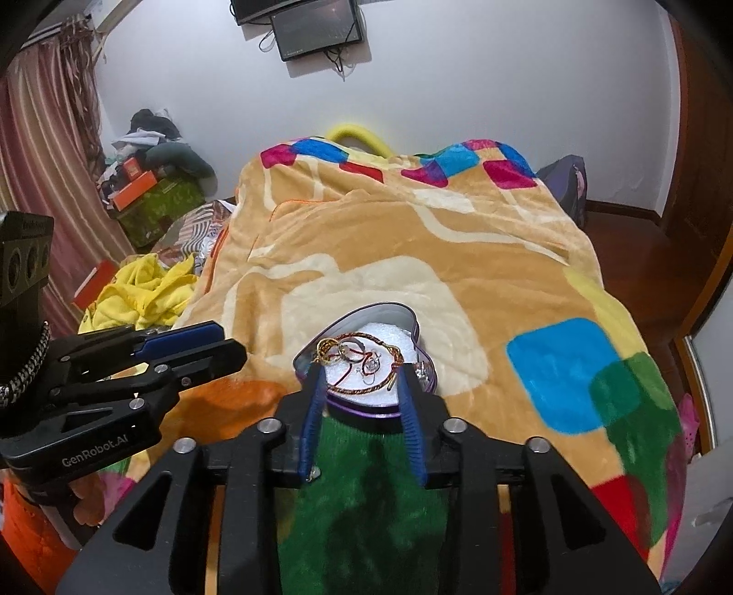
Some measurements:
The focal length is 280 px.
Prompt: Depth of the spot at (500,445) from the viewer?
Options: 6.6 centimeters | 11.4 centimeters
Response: 6.6 centimeters

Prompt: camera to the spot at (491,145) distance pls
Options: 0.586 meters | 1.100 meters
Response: 0.586 meters

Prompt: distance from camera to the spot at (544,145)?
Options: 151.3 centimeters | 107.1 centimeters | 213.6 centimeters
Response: 107.1 centimeters

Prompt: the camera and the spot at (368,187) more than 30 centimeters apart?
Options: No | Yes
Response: Yes

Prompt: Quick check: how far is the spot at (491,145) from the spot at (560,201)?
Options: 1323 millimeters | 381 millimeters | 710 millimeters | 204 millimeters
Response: 710 millimeters

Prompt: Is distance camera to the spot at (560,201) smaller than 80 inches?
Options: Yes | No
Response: Yes

